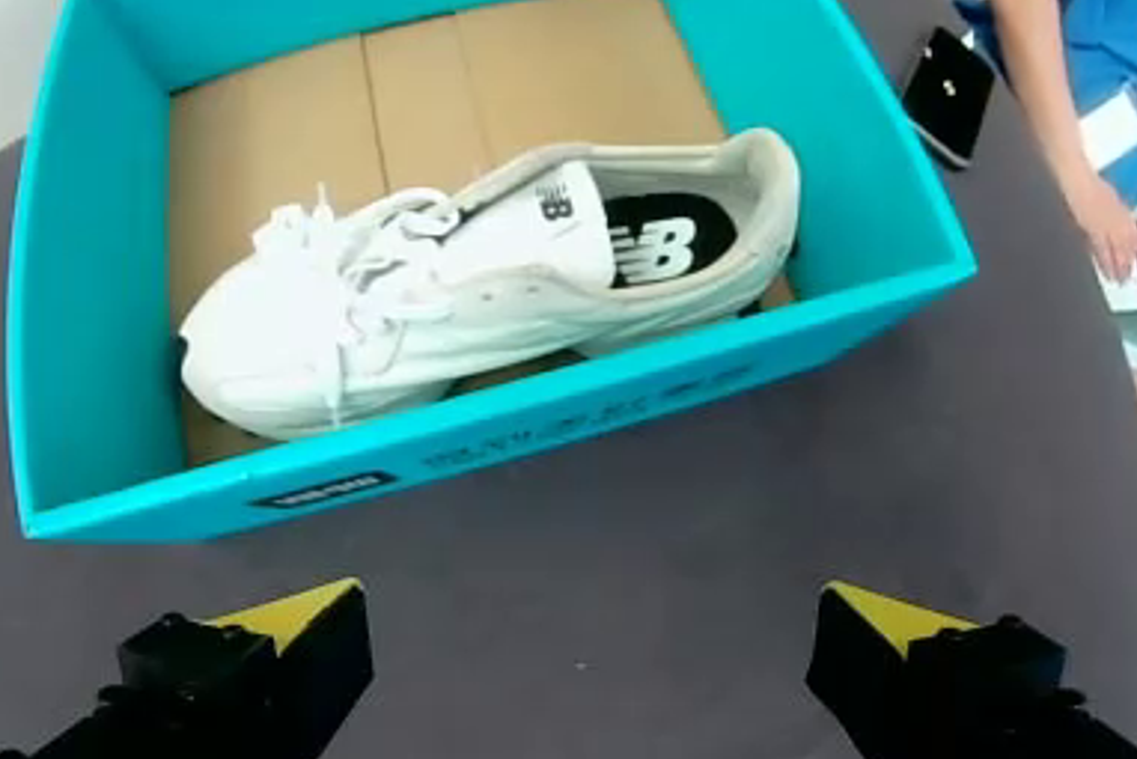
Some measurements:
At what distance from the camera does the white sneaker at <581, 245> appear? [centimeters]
22.4 cm from the camera.

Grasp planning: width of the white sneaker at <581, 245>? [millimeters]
72 mm wide.

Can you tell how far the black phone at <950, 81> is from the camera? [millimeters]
414 mm from the camera.

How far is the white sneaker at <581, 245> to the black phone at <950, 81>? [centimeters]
The distance is about 39.8 cm.

